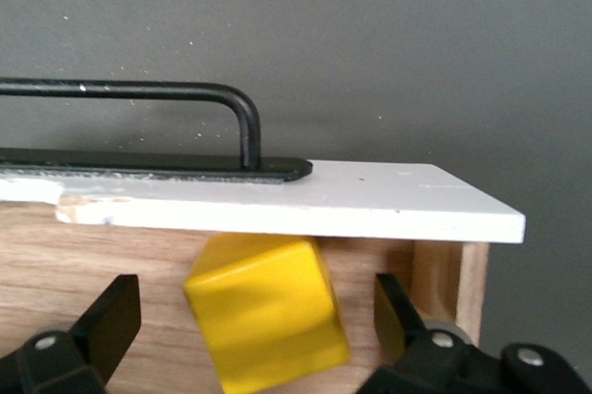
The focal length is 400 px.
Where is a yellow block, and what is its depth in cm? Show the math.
Position in the image: (259, 294)
Endpoints: (199, 325), (330, 283)
Apparent size = √((330 - 199)² + (325 - 283)²) = 138 px
True size ≈ 5.0 cm
Distance from the camera = focal length · true size / apparent size = 400 · 5.0 / 138 = 14.5 cm
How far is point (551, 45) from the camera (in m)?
0.289
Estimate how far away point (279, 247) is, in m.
0.143
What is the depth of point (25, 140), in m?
0.307
